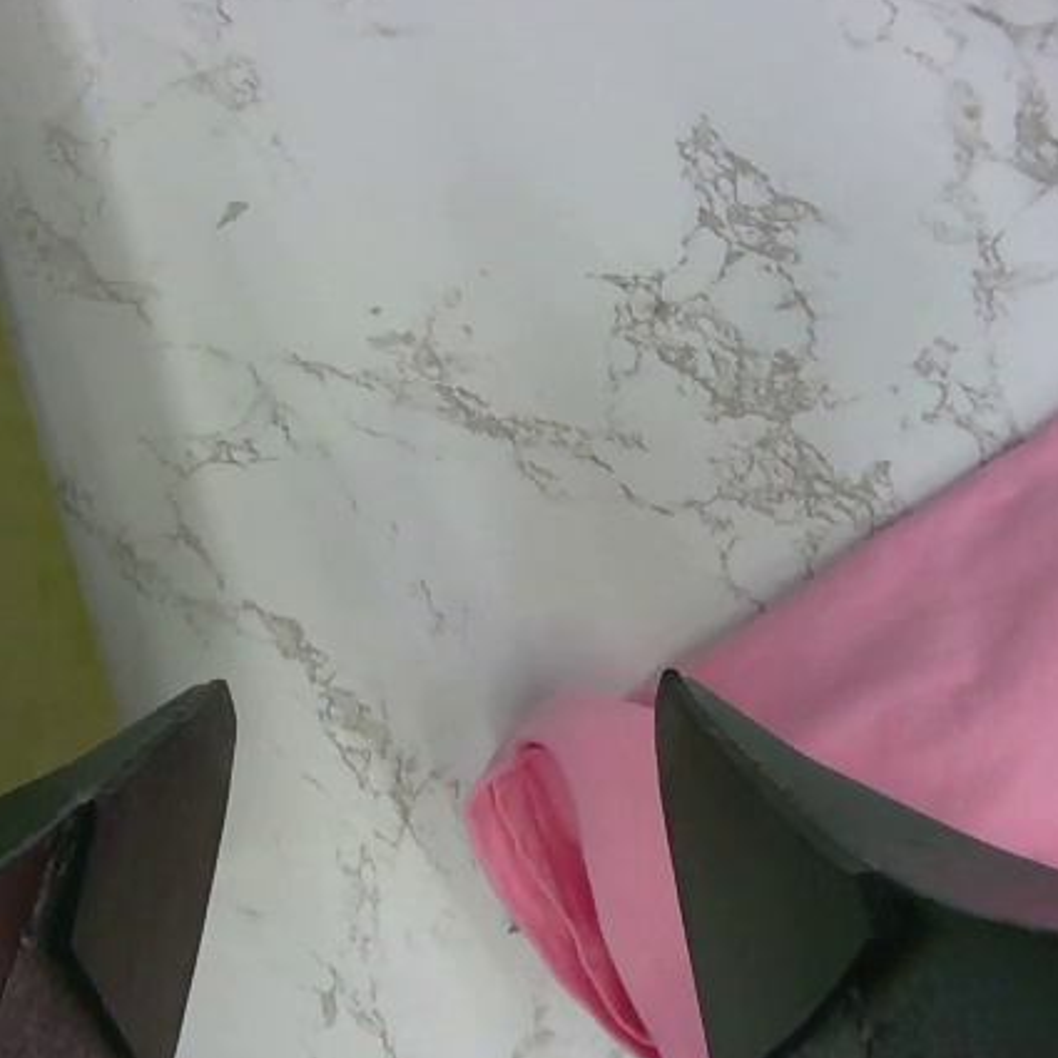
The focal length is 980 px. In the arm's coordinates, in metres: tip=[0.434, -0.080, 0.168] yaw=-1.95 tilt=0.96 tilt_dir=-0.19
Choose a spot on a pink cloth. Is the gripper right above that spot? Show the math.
Pink cloth: at (1014, 665)
Going straight down, the gripper lands at: (575, 670)
Gap right in the image ≈ 0.116 m
Gap up in the image ≈ 0.002 m
Image right, in the arm's axes = (cos(yaw), sin(yaw)) = (cos(-1.95), sin(-1.95)) = (-0.370, -0.929)
Image up, in the arm's axes = (-sin(yaw), cos(yaw)) = (0.929, -0.370)
Move = gap right × image right + gap up × image up = 0.116 × (-0.370, -0.929) + 0.002 × (0.929, -0.370) = (-0.041, -0.109) m
Target = tip + move = (0.434, -0.080) + (-0.041, -0.109) = (0.393, -0.189) m
Distance to move = √((-0.041)² + (-0.109)²) = 0.116 m
Lined up (within 0.02 m)? 0.116 ≥ 0.02, so no
